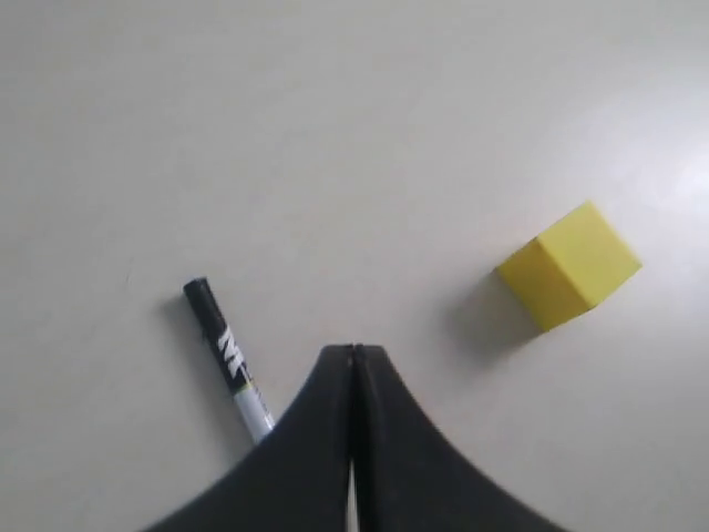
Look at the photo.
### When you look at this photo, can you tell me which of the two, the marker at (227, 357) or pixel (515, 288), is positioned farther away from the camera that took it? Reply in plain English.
Between the marker at (227, 357) and pixel (515, 288), the one lying at greater depth is pixel (515, 288).

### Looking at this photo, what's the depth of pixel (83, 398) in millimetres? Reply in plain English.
In camera coordinates, pixel (83, 398) has a depth of 324 millimeters.

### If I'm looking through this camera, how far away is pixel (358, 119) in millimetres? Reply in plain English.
Pixel (358, 119) has a depth from the camera of 470 millimeters.

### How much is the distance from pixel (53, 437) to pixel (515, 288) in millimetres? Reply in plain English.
distance from pixel (53, 437) to pixel (515, 288) is roughly 324 millimeters

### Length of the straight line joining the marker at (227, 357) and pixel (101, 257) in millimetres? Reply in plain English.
The actual distance between the marker at (227, 357) and pixel (101, 257) is close to 108 millimeters.

